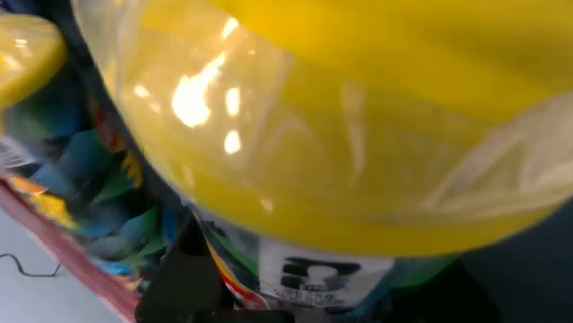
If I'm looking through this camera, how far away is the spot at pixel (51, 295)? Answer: 117.2 cm
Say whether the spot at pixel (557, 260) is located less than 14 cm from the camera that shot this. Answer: no
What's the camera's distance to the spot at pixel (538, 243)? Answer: 26.4 cm
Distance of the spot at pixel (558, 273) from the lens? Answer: 24.8 cm
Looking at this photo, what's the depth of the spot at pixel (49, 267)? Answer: 122.8 cm
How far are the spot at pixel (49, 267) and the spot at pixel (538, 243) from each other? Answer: 151.6 cm
